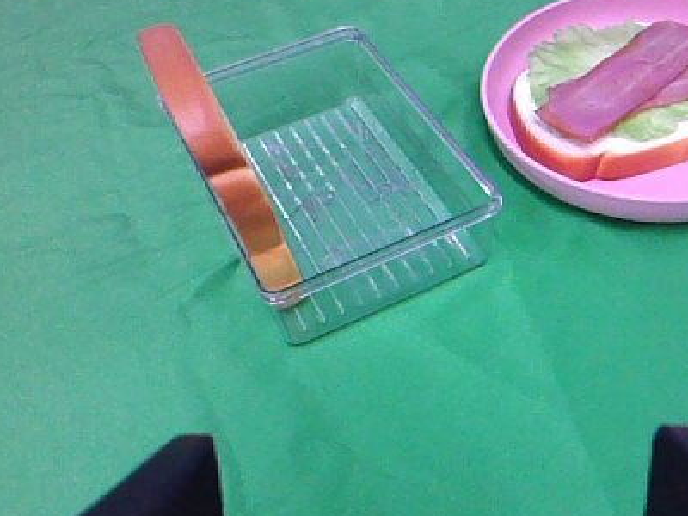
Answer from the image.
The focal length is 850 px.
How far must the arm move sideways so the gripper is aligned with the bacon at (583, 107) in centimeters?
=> Probably 9.6 cm right.
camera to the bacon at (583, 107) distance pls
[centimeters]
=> 50.1 cm.
